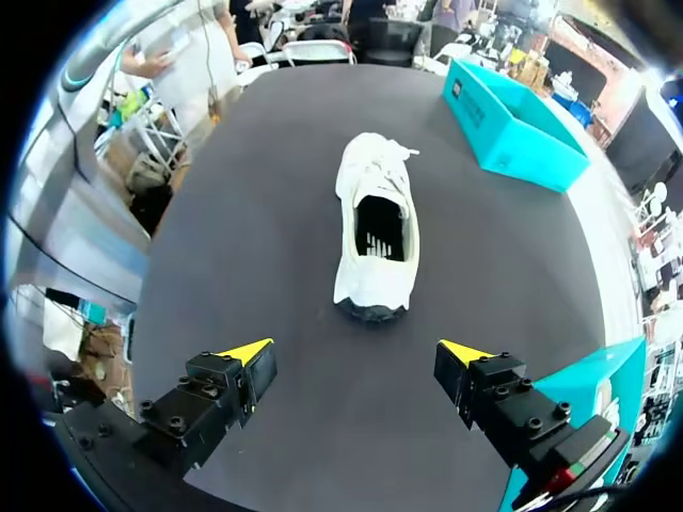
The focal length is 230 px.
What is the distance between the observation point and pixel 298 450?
198mm

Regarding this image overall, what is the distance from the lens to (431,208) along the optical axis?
33.8 centimetres

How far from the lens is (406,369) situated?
0.247m

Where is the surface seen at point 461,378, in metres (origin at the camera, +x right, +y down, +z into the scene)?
(0.043, 0.048, 0.077)

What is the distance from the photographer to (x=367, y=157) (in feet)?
0.892

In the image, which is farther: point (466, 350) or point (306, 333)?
point (306, 333)

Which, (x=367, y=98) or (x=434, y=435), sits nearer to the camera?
(x=434, y=435)

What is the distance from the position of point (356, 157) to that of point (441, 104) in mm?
444

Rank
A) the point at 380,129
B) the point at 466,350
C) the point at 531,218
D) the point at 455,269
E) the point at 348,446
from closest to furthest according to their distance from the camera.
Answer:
the point at 466,350 → the point at 348,446 → the point at 455,269 → the point at 531,218 → the point at 380,129

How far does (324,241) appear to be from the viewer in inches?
12.17

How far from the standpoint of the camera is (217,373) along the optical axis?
0.063 m

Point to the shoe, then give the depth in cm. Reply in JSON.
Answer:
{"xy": [376, 228], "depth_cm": 27.4}

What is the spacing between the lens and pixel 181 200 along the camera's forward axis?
338 millimetres

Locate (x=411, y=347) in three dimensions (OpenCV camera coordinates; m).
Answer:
(0.068, 0.105, 0.258)

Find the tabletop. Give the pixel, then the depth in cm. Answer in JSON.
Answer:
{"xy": [257, 213], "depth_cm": 32.5}

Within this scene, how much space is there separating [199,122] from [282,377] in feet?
3.660

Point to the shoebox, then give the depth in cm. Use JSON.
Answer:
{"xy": [512, 128], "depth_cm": 27.2}

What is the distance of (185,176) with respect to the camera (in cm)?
36.3

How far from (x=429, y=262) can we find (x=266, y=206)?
0.864 feet

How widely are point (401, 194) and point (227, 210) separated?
28.5 cm
